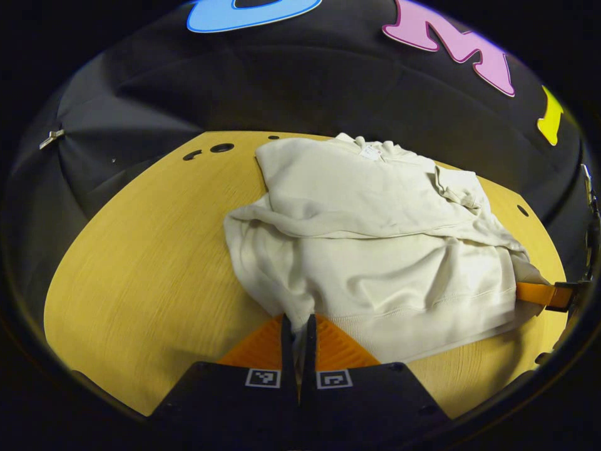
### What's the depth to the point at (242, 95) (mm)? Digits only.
343

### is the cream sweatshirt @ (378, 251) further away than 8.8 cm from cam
yes

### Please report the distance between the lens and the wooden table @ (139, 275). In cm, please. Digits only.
16.5

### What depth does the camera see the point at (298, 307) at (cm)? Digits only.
14.0

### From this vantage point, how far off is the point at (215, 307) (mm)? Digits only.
155

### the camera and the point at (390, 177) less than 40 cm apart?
yes

